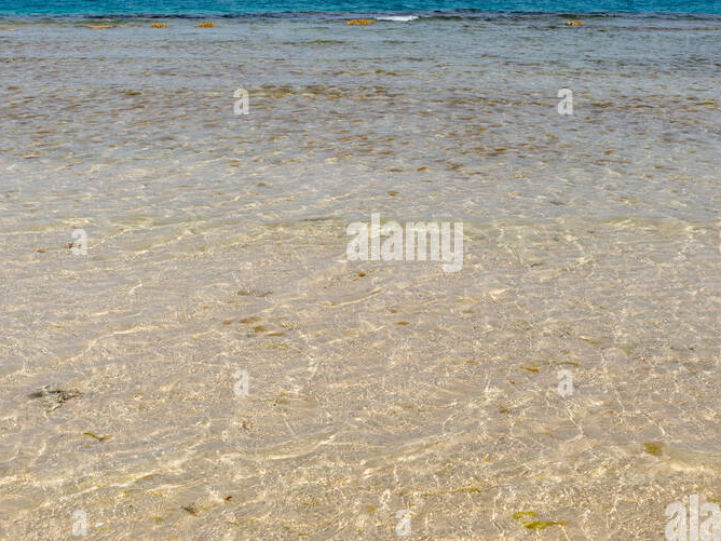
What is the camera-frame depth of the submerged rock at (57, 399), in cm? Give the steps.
Opposite edges: (27, 395), (80, 396)
Physical span across the line of sight: about 36.4 cm
Span in pixels = sqrt((80 - 27)^2 + (396 - 395)^2) = 53 px
Focal length: about 820 px
Depth = focal length * physical span / span in pixels = 820 * 36.4 / 53 = 563.2 cm
